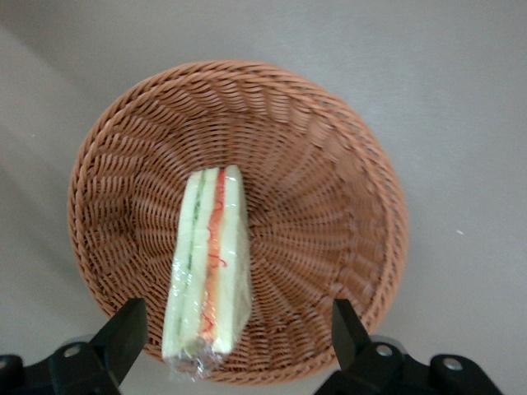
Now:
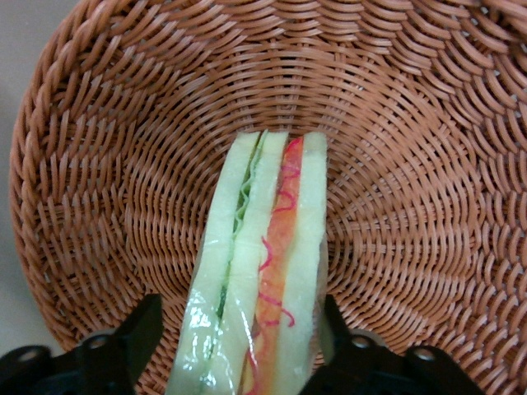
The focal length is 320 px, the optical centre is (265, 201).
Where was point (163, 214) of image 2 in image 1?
[155, 226]
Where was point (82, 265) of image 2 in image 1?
[114, 267]
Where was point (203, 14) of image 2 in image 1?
[160, 113]
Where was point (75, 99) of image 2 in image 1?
[98, 169]
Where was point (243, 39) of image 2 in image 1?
[186, 119]
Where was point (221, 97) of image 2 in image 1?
[180, 152]
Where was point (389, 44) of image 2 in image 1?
[264, 110]
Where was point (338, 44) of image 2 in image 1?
[239, 112]
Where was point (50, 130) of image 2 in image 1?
[87, 189]
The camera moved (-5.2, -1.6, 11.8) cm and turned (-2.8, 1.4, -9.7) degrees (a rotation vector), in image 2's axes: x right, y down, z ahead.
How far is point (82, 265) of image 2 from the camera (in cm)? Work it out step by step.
Same point in image 1: (114, 267)
Lens distortion: small
With the camera's turn undone = (114, 267) rotated by (2.8, -1.4, 9.7) degrees = (98, 225)
Parallax in y = 225 - 265 = -40 px
Pixels from centre = 225 - 201 = 24 px
Depth = (focal length * move down - pixels from centre * move ahead) / parallax = (320 * (-1.6) - 24 * 11.8) / (-40) = (-512 - 283.2) / (-40) = -795.2 / (-40) = 19.9 cm
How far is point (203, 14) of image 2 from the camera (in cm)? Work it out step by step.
Same point in image 1: (160, 113)
Lens distortion: small
With the camera's turn undone = (160, 113) rotated by (2.8, -1.4, 9.7) degrees = (168, 78)
Parallax in y = 78 - 14 = 64 px
Pixels from centre = 78 - 201 = -123 px
Depth = (focal length * move down - pixels from centre * move ahead) / parallax = (320 * (-1.6) - (-123) * 11.8) / 64 = (-512 - (-1451.4)) / 64 = 939.4 / 64 = 14.7 cm
